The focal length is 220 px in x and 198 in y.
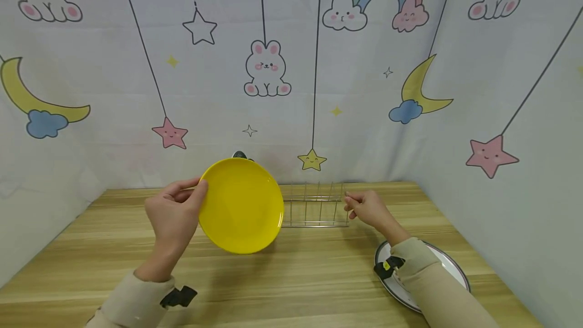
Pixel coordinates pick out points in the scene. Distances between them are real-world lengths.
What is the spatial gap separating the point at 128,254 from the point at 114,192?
28.2 centimetres

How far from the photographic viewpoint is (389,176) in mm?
761

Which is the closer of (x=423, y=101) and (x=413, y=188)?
(x=423, y=101)

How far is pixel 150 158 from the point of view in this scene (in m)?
0.645

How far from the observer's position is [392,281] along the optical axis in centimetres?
45.1

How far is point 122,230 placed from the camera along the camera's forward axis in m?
0.553

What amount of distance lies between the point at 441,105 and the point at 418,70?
0.130m

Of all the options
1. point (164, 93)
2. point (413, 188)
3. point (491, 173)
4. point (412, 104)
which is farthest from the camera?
point (413, 188)

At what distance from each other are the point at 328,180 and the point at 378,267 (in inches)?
13.77

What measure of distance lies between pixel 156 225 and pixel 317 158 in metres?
0.475

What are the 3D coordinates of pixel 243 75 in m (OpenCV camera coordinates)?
(-0.126, -0.238, 0.542)

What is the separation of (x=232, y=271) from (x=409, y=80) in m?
0.660

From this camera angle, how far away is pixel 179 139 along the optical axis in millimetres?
615

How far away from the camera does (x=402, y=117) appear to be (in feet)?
2.074

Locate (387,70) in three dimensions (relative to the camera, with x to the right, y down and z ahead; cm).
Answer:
(23.1, -25.8, 55.7)

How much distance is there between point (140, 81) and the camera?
1.807ft

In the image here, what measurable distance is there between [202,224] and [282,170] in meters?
0.396

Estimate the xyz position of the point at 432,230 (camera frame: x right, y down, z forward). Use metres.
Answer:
(0.351, 0.189, 0.572)

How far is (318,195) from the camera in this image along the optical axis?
0.642 meters

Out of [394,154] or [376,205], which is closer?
[376,205]

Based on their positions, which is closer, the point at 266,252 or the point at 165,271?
the point at 165,271

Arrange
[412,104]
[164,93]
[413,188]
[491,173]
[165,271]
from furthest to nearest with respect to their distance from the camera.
[413,188]
[412,104]
[164,93]
[491,173]
[165,271]

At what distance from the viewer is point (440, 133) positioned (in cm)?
63.3
